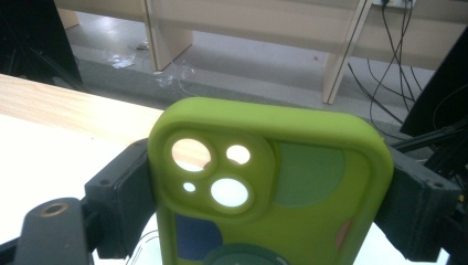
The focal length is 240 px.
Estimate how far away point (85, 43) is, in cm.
199.9
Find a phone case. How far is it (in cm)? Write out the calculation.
Location: (272, 173)
Edges: (152, 181), (390, 181)
Span in the image = 390 - 152 = 238 px
Actual span ≈ 7.7 cm
Distance = focal length · actual span / span in the image = 240 · 7.7 / 238 = 7.8 cm
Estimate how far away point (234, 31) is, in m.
1.456
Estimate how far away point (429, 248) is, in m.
0.069
